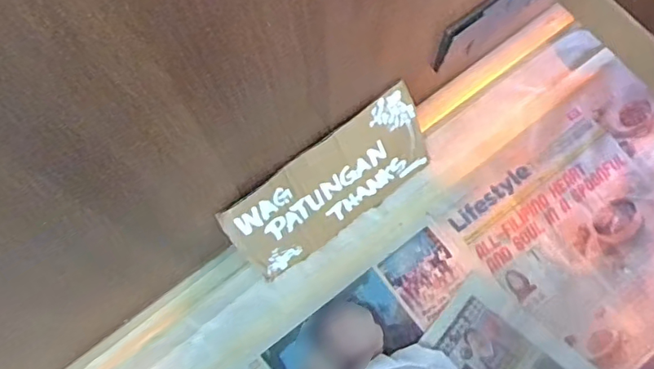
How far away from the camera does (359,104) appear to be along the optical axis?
0.511 metres

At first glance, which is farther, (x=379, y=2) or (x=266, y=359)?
(x=266, y=359)

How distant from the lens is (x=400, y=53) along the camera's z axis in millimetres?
484

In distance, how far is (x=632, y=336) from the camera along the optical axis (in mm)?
555

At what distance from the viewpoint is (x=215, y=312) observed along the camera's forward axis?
1.813 feet

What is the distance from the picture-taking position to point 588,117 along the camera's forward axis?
2.037 feet

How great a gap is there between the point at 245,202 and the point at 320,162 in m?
0.081

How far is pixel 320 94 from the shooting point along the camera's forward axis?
0.437 meters

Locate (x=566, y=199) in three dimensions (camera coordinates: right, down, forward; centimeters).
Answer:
(25.7, 1.6, 59.6)

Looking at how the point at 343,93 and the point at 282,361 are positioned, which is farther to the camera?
the point at 282,361

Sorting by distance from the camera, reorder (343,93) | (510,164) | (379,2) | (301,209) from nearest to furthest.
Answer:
(379,2), (343,93), (301,209), (510,164)

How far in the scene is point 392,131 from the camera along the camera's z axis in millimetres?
551

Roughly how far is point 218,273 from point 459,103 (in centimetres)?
33.0

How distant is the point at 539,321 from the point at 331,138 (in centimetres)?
27.8

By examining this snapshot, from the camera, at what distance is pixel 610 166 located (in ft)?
1.991

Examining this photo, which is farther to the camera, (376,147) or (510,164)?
(510,164)

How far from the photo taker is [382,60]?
1.536ft

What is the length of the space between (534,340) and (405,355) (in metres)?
0.130

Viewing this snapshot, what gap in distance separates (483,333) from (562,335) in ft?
0.257

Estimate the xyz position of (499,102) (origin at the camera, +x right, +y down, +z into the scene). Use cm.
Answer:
(19.8, -9.4, 63.8)

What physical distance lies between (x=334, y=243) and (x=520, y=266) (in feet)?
0.635

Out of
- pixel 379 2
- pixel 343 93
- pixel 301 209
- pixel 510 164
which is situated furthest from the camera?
pixel 510 164

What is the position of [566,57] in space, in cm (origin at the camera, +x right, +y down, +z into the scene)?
(28.2, -14.9, 65.2)
